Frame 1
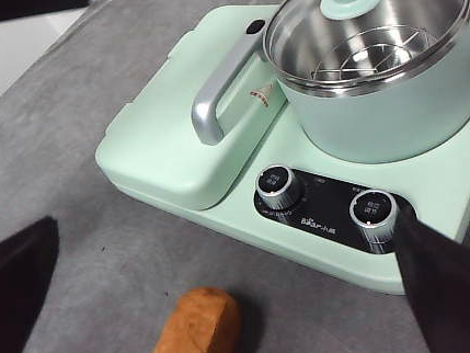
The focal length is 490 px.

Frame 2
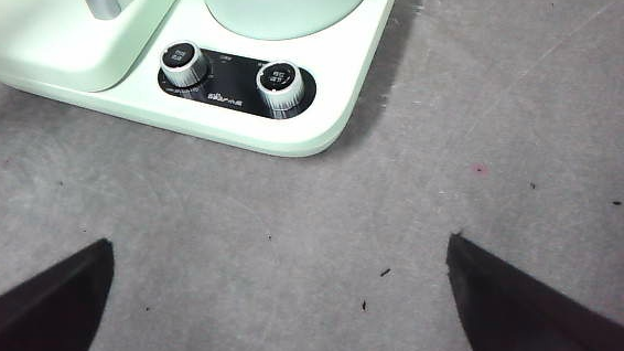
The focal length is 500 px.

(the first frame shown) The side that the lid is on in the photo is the right.
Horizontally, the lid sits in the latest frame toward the left.
